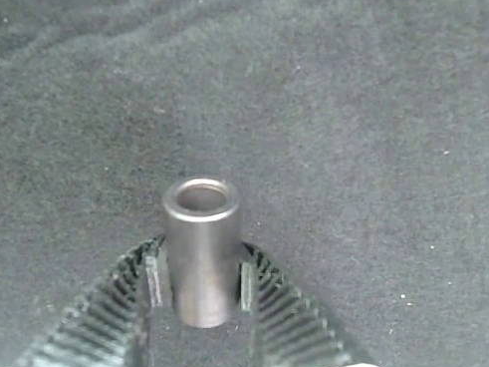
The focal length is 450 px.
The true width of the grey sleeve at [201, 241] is 2.0 centimeters.
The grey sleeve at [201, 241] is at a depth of 10.5 centimeters.
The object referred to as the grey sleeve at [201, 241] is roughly 3.9 centimeters long.
